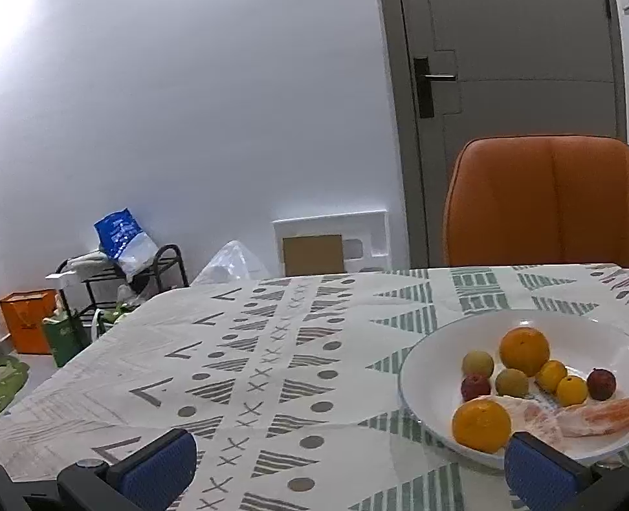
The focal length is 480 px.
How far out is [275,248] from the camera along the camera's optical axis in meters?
2.001

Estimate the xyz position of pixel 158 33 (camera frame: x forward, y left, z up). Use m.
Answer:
(1.829, 0.667, 0.957)

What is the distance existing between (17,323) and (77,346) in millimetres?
524

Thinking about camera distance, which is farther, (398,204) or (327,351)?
(398,204)

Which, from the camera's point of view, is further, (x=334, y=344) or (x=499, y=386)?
(x=334, y=344)

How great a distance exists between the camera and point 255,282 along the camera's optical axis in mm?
715

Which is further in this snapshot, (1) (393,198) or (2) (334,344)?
(1) (393,198)

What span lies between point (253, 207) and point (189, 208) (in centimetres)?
29.8

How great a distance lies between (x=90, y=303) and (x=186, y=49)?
4.377 ft

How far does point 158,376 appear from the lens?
467mm

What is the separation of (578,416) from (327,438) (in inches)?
7.31

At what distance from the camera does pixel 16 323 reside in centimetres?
233.8

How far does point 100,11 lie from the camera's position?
72.58 inches

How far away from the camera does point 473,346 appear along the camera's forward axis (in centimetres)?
39.9

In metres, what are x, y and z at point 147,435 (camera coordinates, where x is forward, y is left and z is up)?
(0.384, 0.149, -0.153)

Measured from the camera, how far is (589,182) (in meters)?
0.808

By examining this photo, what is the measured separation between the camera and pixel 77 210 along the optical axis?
218.1 centimetres
